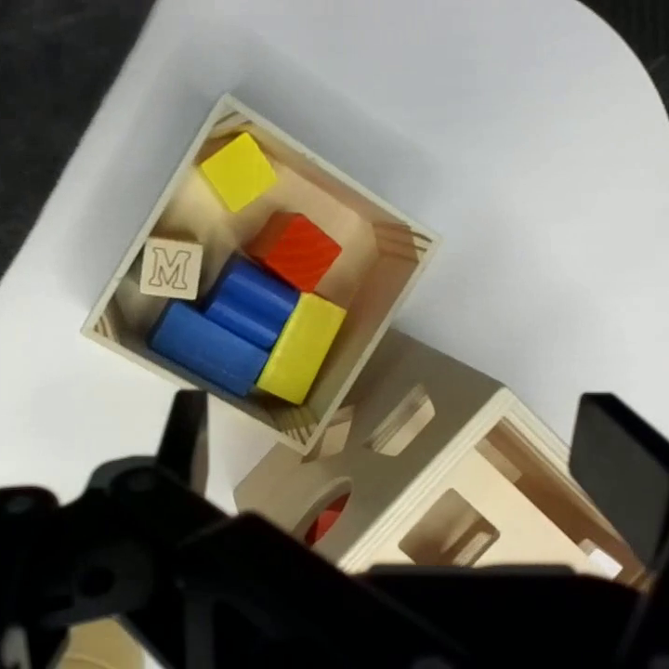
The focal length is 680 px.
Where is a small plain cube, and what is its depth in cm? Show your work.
Location: (170, 268)
Edge pixels: (142, 264), (200, 271)
Span in the image = sqrt((200 - 142)^2 + (271 - 264)^2) = 58 px
Actual span: about 3.0 cm
Distance = focal length * actual span / span in the image = 680 * 3.0 / 58 = 35.2 cm
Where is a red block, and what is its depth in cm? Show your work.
Location: (299, 251)
Edge pixels: (276, 274), (314, 223)
Span in the image = sqrt((314 - 276)^2 + (274 - 223)^2) = 64 px
Actual span: about 3.2 cm
Distance = focal length * actual span / span in the image = 680 * 3.2 / 64 = 34.0 cm
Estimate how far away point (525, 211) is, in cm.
41.6
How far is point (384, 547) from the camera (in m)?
0.281
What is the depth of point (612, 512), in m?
0.141
